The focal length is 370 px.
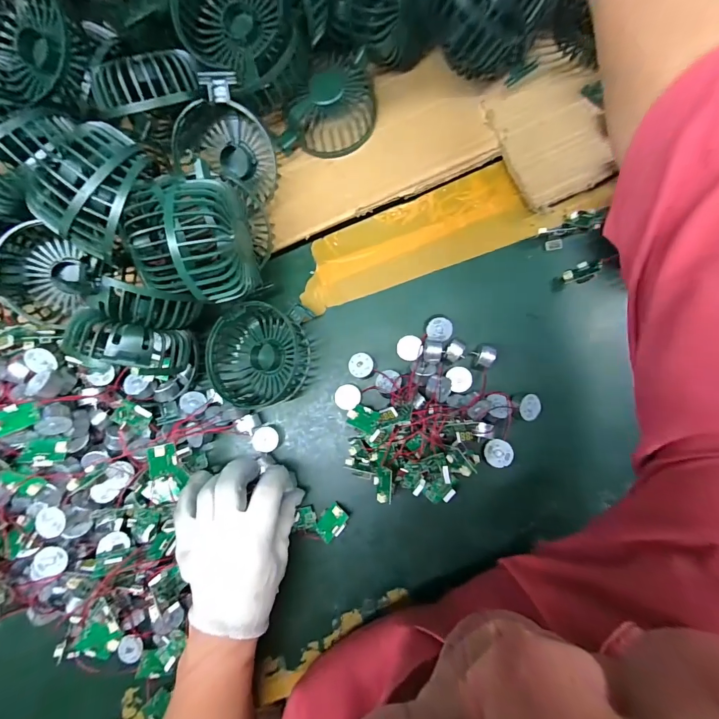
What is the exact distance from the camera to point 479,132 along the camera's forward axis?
346mm

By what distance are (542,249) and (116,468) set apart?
16.96 inches

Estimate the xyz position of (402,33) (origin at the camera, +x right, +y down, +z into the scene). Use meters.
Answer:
(0.037, -0.279, 0.318)

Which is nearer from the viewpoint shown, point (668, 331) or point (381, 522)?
point (668, 331)

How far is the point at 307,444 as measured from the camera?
0.352 metres

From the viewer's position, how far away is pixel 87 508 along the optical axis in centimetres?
32.0

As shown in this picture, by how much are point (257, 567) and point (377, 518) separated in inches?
4.55

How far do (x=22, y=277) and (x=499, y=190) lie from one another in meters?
0.444

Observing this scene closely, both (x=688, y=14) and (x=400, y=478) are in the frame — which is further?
(x=400, y=478)

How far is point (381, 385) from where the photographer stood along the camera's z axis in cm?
33.5

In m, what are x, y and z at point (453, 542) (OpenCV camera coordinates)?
(0.083, 0.161, 0.327)

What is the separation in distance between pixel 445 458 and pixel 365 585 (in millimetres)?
141

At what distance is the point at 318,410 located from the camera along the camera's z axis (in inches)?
14.18

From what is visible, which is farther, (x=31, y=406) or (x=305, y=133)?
(x=305, y=133)

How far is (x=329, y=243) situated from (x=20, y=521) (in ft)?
1.169

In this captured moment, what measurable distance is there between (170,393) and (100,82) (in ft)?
0.878

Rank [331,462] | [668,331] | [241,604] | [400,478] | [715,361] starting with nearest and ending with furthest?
[715,361] < [668,331] < [241,604] < [400,478] < [331,462]

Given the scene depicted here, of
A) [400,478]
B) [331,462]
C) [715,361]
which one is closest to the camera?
[715,361]

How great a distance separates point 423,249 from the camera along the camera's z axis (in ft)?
1.208

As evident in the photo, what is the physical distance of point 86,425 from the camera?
320mm

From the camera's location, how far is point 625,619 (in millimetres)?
161

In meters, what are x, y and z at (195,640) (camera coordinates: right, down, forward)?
(-0.125, 0.214, 0.283)

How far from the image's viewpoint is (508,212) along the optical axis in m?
0.359
